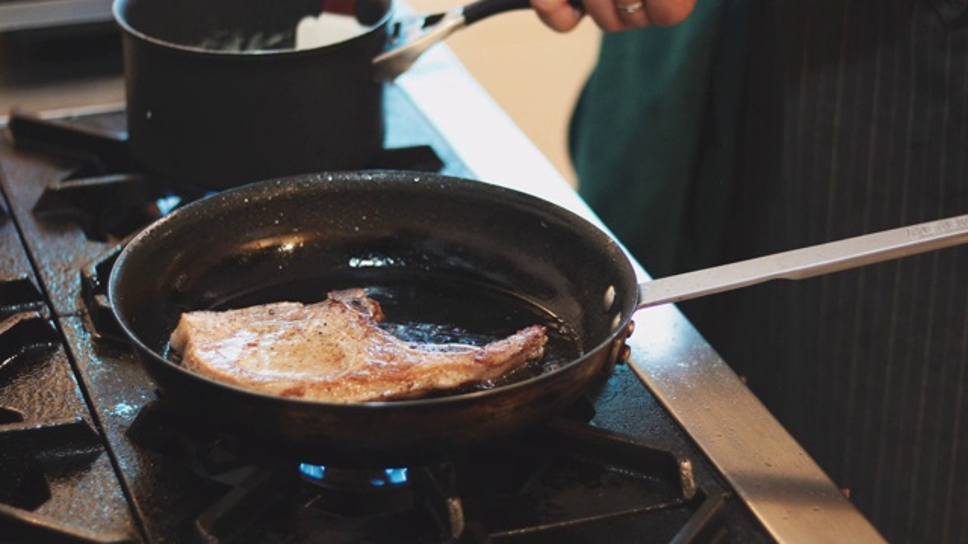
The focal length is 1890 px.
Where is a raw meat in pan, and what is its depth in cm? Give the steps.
Location: (338, 352)
Edge pixels: (171, 340), (540, 355)
Size in the image = sqrt((540 - 171)**2 + (355 - 340)**2) = 369 px
True size ~ 19.0 cm
Distance from the camera = focal length * true size / size in the image = 1890 * 19.0 / 369 = 97.3 cm
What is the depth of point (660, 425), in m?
0.99
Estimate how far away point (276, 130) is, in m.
1.16
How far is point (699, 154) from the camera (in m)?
1.43
